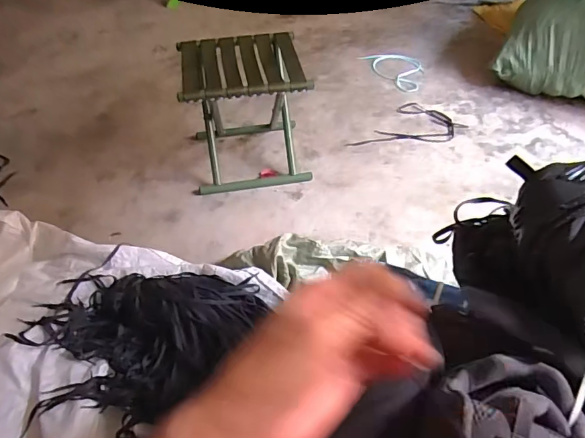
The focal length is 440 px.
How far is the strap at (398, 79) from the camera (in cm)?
160.4
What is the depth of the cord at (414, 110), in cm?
134.4
